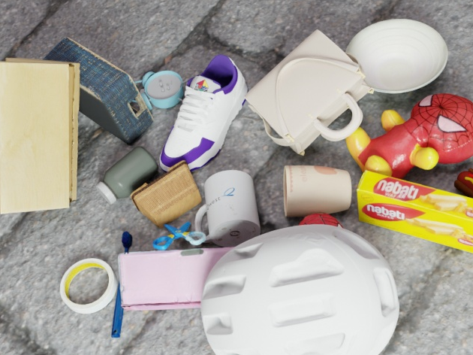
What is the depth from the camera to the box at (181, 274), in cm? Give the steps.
Edges: (118, 255), (232, 248)
Actual size parallel to the image plane ≈ 18.0 cm
Size in the image = sqrt((232 - 118)^2 + (255 - 248)^2) = 114 px
Focal length ≈ 690 px
Distance from the camera = focal length * actual size / size in the image = 690 * 18.0 / 114 = 108.9 cm
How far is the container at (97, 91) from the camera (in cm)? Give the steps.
Edges: (47, 54), (150, 126)
Actual size parallel to the image plane ≈ 23.4 cm
Size in the image = sqrt((150 - 47)^2 + (126 - 54)^2) = 126 px
Distance from the camera = focal length * actual size / size in the image = 690 * 23.4 / 126 = 128.1 cm
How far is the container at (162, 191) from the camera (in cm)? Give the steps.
Edges: (140, 211), (193, 178)
Actual size parallel to the image plane ≈ 10.9 cm
Size in the image = sqrt((193 - 140)^2 + (211 - 178)^2) = 62 px
Distance from the camera = focal length * actual size / size in the image = 690 * 10.9 / 62 = 121.3 cm
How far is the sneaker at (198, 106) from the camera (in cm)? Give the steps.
Edges: (229, 57), (189, 169)
Actual size parallel to the image plane ≈ 21.2 cm
Size in the image = sqrt((229 - 189)^2 + (169 - 57)^2) = 119 px
Distance from the camera = focal length * actual size / size in the image = 690 * 21.2 / 119 = 122.9 cm
